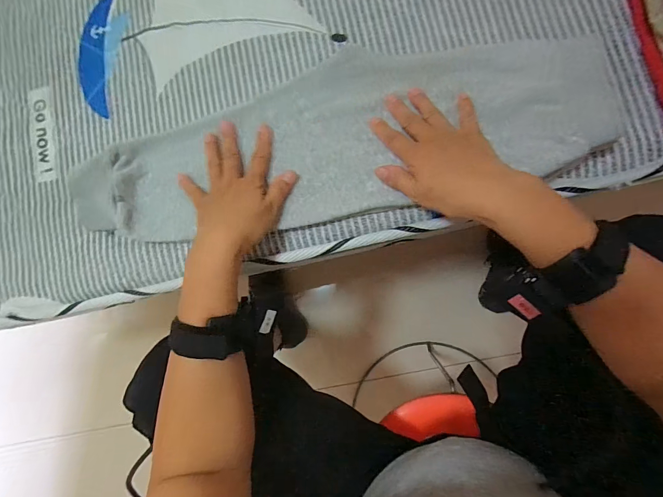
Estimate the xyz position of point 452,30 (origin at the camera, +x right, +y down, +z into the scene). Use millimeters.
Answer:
(130, -234, 364)

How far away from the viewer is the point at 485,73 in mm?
334

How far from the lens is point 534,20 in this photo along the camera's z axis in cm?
35.3

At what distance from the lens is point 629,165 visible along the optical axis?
0.32 meters

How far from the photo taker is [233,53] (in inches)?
15.64

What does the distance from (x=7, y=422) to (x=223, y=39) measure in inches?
73.99

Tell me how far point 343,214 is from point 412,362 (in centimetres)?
49.9

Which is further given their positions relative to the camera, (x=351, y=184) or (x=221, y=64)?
(x=221, y=64)

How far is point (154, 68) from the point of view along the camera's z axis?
0.41 m

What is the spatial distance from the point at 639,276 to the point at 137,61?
55.9 cm

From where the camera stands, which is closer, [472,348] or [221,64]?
[221,64]

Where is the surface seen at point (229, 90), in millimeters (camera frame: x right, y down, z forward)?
(-118, -183, 393)

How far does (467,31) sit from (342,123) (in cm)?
16.6

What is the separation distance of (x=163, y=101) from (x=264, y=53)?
13.3 centimetres

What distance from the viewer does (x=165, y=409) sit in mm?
290

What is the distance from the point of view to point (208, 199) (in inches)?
13.59

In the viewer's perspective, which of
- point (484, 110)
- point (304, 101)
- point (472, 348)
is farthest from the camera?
point (472, 348)

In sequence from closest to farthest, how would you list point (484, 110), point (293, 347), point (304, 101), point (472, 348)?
point (484, 110), point (304, 101), point (472, 348), point (293, 347)

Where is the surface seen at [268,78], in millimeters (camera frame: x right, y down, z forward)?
(-73, -195, 389)

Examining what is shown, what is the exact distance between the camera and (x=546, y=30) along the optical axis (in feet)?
1.14

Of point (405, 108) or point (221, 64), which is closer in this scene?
point (405, 108)

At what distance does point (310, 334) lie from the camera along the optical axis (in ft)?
2.62

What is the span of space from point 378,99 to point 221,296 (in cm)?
25.4
